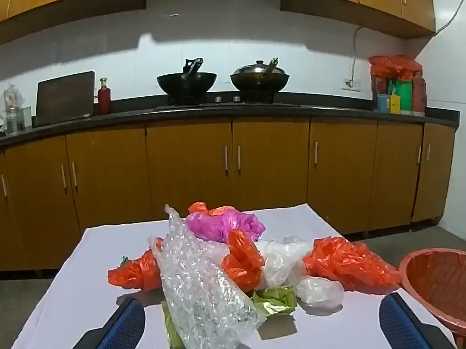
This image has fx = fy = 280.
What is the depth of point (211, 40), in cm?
148.2
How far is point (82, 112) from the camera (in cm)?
135.4
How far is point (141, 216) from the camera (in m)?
1.209
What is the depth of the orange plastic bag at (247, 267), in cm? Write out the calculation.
True size ~ 5.7 cm
Edge pixels: (228, 245), (259, 280)
Apparent size = sqrt((259 - 228)**2 + (280 - 245)**2) = 47 px
Depth = focal length * true size / apparent size = 280 * 5.7 / 47 = 34.0 cm
